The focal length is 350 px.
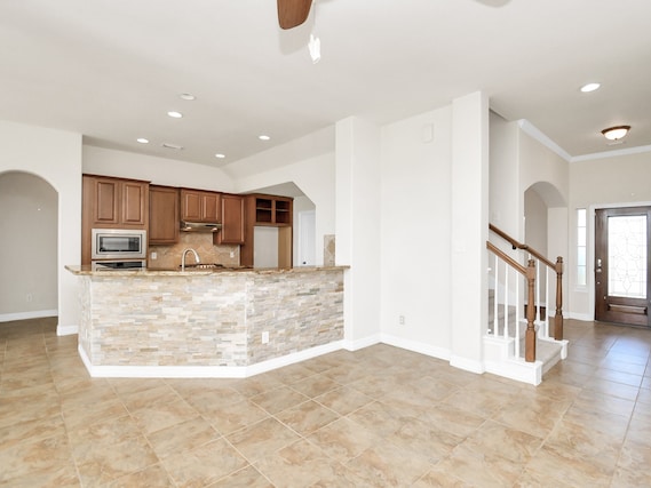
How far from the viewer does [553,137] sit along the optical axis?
487 centimetres

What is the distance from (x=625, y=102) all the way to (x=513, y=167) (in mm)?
1235

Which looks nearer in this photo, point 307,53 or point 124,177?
point 307,53

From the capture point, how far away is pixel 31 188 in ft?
19.7

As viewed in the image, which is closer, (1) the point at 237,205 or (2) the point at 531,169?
(2) the point at 531,169

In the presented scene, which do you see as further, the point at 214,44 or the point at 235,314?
the point at 235,314

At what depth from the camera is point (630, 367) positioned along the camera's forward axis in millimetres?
3591

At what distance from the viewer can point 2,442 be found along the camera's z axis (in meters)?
2.34

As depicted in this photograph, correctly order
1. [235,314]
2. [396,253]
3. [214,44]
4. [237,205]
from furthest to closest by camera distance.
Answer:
[237,205], [396,253], [235,314], [214,44]

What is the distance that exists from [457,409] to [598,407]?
1173mm

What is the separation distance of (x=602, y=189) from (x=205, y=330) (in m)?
6.53

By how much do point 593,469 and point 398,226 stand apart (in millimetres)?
2923

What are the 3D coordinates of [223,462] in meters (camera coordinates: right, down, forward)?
(-0.61, 1.31, 2.10)

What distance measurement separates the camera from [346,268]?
4.22 metres

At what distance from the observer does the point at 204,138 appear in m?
5.26

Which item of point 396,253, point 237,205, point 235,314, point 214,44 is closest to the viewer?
point 214,44

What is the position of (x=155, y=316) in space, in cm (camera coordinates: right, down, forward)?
(-165, 70, 343)

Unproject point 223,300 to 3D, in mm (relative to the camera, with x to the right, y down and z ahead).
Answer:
(-997, 552, 3440)

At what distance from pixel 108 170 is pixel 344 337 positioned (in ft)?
15.7

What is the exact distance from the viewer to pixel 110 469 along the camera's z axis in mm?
2052

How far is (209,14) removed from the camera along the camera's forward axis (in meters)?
2.38

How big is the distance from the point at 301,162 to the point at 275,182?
0.74 metres

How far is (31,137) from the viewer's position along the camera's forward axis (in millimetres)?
4699
